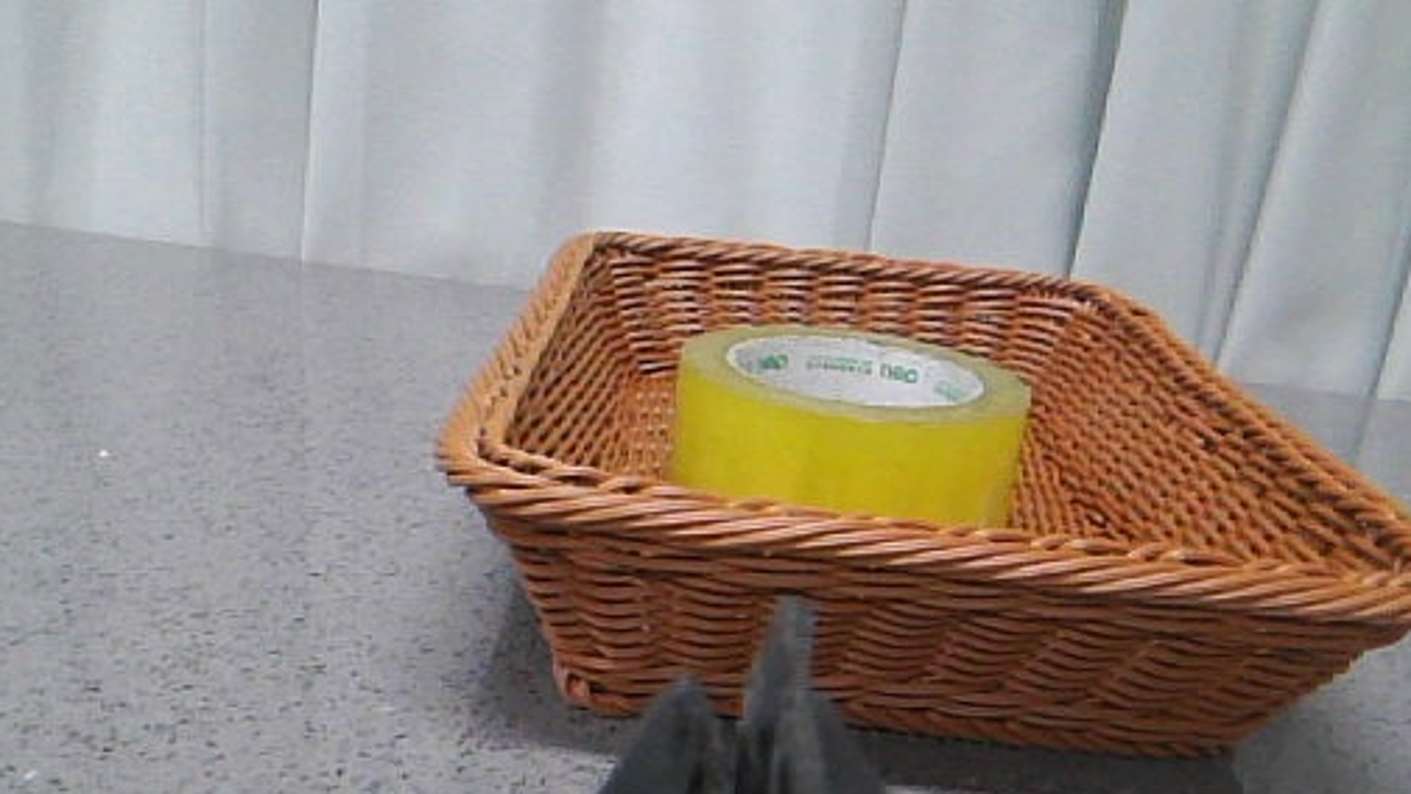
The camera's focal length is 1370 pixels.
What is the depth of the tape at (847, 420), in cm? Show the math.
Actual size: about 10.3 cm
Edge pixels: (677, 396), (1018, 444)
Size in pixels = sqrt((1018 - 677)^2 + (444 - 396)^2) = 344 px
Depth = focal length * actual size / size in pixels = 1370 * 10.3 / 344 = 41.0 cm
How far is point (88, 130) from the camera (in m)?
0.766
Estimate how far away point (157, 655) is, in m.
0.340
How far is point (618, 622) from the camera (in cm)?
31.5
